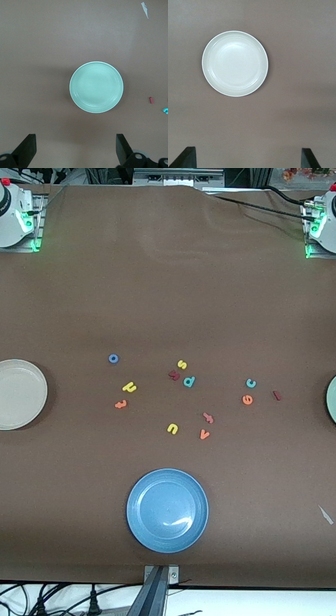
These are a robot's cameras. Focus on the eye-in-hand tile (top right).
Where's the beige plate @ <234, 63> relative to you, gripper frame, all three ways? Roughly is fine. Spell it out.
Seven centimetres to the left / nine centimetres up / forty-one centimetres forward.
